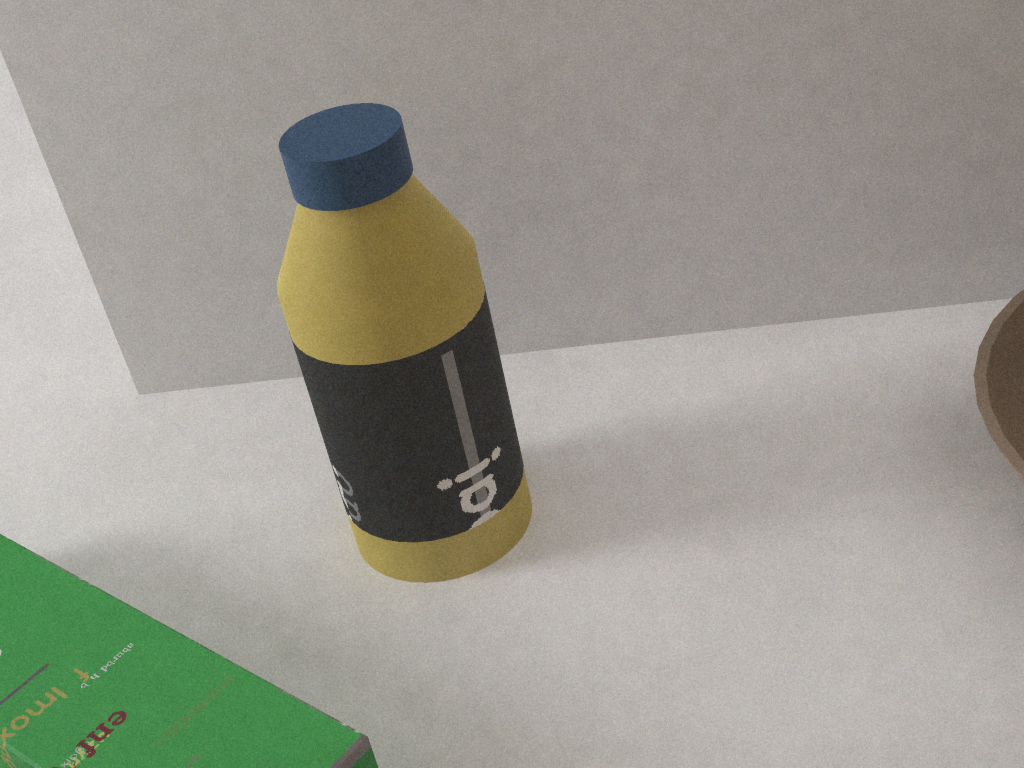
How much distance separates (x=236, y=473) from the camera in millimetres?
455

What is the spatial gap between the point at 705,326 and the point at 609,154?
0.227 feet

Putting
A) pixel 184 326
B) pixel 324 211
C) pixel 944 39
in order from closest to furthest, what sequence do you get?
pixel 324 211, pixel 944 39, pixel 184 326

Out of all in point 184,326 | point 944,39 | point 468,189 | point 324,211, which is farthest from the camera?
point 184,326

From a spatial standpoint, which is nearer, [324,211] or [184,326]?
[324,211]

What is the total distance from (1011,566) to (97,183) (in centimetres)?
28.9

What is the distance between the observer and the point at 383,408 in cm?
36.4

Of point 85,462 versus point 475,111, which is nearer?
point 475,111

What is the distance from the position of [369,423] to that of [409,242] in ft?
0.160

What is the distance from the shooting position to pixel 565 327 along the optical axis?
474 millimetres

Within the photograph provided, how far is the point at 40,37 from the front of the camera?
42.5cm

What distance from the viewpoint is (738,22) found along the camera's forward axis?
1.345 feet

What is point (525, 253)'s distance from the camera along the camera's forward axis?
45.9 cm

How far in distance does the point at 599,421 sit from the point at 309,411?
97 mm

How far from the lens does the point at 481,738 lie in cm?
35.1

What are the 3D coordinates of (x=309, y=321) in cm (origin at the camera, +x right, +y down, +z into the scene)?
(-4.9, -1.5, 35.5)

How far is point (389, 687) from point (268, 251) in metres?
0.158

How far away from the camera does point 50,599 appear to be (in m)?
0.363

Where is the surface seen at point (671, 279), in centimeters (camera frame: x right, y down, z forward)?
(5.0, -3.3, 46.1)

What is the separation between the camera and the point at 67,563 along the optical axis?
17.05 inches

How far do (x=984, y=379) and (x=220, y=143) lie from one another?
23.1 centimetres

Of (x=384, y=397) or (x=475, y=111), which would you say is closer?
(x=384, y=397)

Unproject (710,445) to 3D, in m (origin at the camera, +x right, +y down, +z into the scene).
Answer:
(0.058, 0.018, 0.425)
